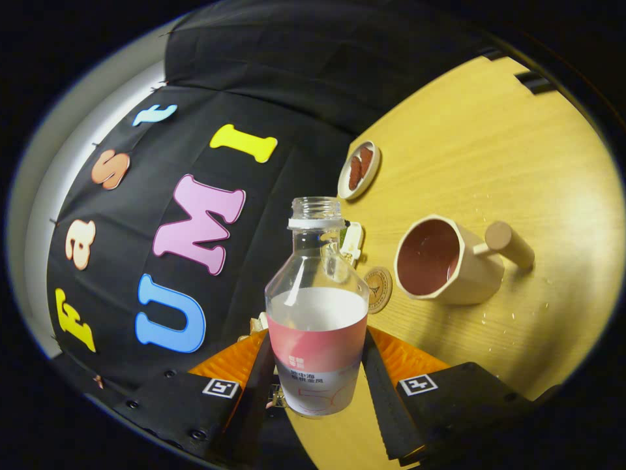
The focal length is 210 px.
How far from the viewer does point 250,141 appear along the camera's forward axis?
2.679 ft

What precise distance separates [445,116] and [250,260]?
2.430 feet

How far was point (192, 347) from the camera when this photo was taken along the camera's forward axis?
55.1cm

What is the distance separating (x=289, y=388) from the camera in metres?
0.106

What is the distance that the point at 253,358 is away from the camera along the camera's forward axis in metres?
0.099

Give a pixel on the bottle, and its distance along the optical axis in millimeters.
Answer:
(317, 313), 96 millimeters

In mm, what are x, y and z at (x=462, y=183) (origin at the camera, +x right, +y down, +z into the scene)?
(231, -95, 267)

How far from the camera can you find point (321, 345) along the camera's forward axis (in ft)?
0.310

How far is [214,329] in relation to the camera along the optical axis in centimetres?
59.7

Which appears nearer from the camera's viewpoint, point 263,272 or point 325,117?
point 263,272

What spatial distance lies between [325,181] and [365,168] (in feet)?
0.975

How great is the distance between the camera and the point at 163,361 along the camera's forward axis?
1.612 feet

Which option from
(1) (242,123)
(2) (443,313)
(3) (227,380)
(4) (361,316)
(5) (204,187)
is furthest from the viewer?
(1) (242,123)

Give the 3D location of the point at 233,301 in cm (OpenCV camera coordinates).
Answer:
(-26.5, 24.9, 64.4)

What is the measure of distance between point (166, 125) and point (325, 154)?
0.816 metres

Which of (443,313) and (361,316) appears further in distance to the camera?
(443,313)

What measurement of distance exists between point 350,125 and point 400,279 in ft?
3.412

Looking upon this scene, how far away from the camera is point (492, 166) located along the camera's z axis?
21.3 cm

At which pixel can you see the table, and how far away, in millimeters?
[484,150], 231 millimeters
